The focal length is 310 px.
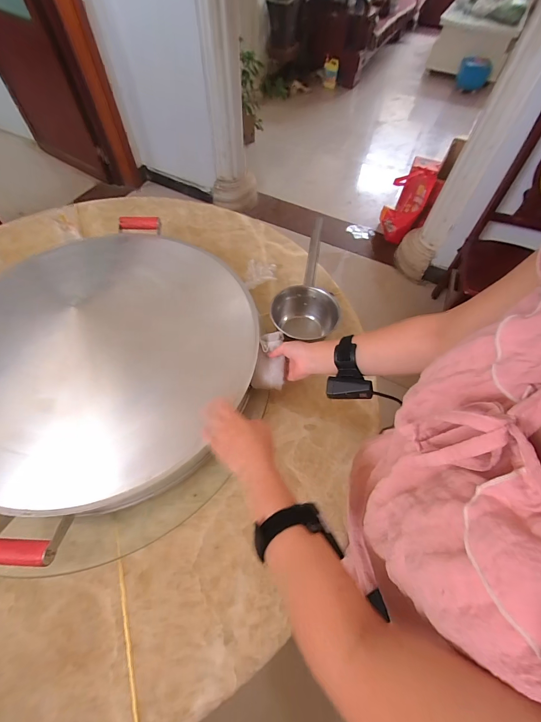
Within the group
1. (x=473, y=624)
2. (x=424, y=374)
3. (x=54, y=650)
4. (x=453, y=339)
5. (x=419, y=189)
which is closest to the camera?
(x=473, y=624)

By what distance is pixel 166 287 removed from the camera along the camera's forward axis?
2.475 ft

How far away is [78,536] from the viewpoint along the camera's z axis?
0.548 metres

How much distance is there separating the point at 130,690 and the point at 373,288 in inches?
74.14

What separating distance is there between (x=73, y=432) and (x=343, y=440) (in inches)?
19.53

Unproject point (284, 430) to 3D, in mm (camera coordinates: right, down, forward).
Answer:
(29, 146, 651)

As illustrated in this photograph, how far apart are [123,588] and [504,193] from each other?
183.7 centimetres

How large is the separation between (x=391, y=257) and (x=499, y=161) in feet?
2.229

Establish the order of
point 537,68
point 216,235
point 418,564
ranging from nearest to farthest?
1. point 418,564
2. point 216,235
3. point 537,68

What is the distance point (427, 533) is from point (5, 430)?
608 millimetres

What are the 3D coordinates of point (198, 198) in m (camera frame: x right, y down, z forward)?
(-0.510, -1.164, 2.221)

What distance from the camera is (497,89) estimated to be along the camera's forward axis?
50.09 inches

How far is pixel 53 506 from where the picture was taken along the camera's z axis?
0.464 meters

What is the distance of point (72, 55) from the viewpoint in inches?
64.03

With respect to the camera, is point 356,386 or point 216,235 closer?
point 356,386

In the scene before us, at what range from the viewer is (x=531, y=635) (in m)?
0.144

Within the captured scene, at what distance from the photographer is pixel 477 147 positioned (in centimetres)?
135.9

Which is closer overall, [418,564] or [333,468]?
[418,564]

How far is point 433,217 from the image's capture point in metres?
1.655

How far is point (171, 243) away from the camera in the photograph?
73.8 centimetres

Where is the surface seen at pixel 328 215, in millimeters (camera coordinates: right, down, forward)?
(404, -1002, 2145)

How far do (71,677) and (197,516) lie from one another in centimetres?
26.1

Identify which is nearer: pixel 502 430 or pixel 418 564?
pixel 502 430
